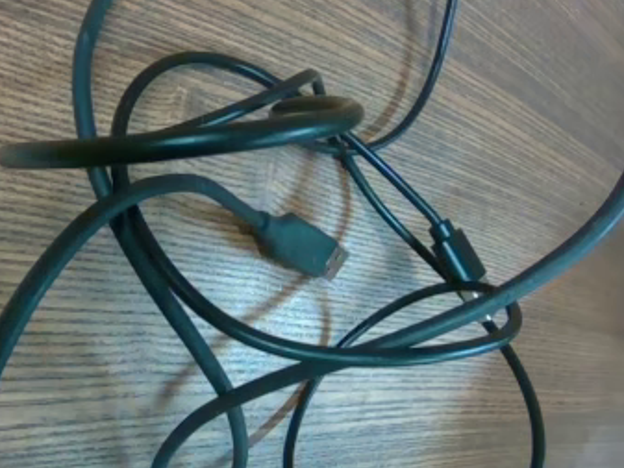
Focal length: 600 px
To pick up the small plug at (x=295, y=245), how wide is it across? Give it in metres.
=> 0.015 metres
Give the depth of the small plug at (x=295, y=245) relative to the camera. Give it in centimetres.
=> 18.9 centimetres
